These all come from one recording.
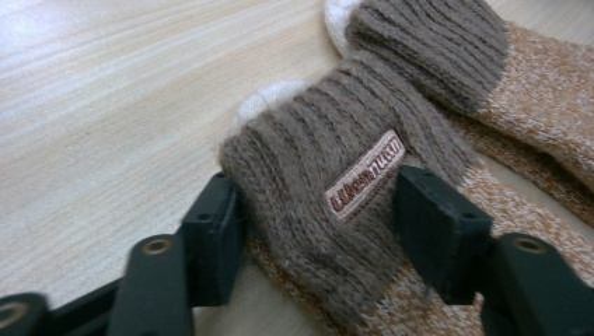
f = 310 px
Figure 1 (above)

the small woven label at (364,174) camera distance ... 9 centimeters
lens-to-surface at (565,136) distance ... 12 centimeters
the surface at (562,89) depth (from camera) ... 14 centimeters
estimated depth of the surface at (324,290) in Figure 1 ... 9 centimeters
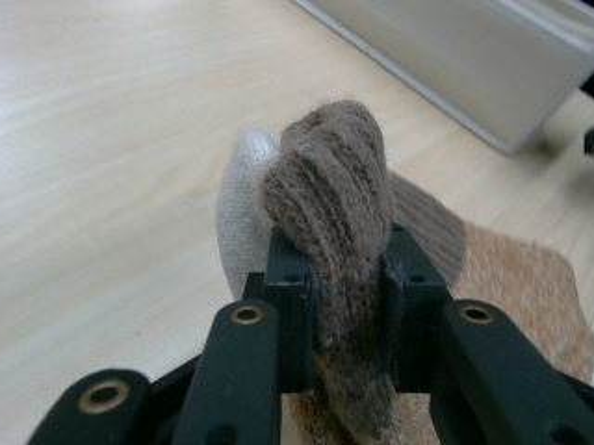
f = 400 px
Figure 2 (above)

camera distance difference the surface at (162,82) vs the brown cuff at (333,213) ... 21 centimeters
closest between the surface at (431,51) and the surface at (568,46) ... the surface at (568,46)
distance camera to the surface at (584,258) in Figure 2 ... 31 centimeters
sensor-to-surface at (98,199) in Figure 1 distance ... 10 centimeters
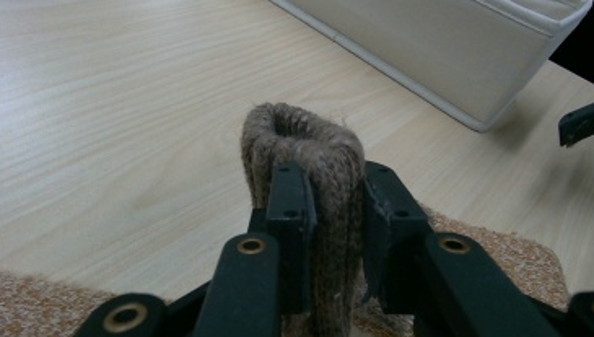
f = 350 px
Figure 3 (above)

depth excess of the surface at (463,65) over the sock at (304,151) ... 19 centimeters
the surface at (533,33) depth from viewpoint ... 25 centimeters
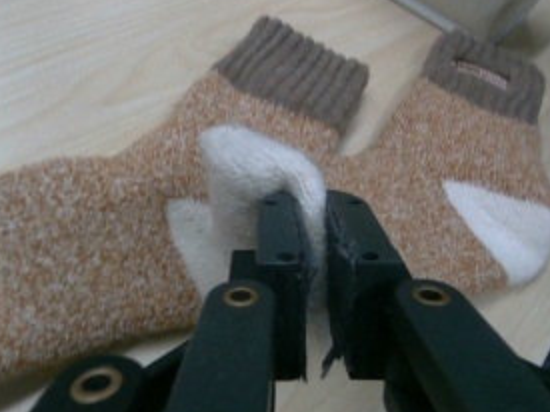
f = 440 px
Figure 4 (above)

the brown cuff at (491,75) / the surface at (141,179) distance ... 24 centimeters
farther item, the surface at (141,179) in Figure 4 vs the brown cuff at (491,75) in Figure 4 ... the brown cuff at (491,75) in Figure 4
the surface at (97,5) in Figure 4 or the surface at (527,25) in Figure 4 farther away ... the surface at (527,25) in Figure 4
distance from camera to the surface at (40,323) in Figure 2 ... 18 centimeters
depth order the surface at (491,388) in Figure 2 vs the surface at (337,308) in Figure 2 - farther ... the surface at (337,308) in Figure 2
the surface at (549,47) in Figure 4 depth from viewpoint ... 38 centimeters
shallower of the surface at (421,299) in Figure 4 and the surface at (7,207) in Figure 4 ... the surface at (421,299) in Figure 4
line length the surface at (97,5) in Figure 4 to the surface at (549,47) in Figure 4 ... 38 centimeters
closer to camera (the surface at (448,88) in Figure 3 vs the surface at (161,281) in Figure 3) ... the surface at (161,281) in Figure 3
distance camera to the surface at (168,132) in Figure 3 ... 24 centimeters
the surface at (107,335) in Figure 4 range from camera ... 16 centimeters
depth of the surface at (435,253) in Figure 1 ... 7 centimeters
